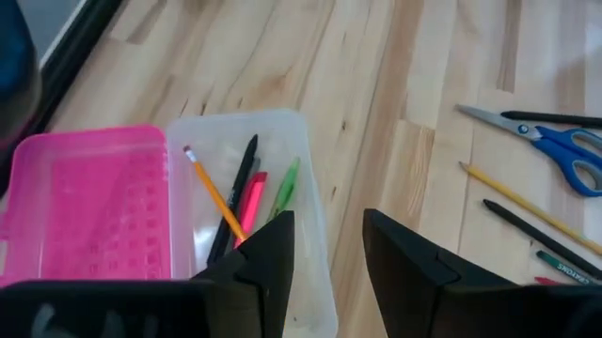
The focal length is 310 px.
Is the target, the supply box at pixel (212, 145), left or right of where the fingers are?
=> Left
From the tips of the fingers, how far forward along the approach axis is the supply box at pixel (212, 145)?
=> Approximately 20.8 cm
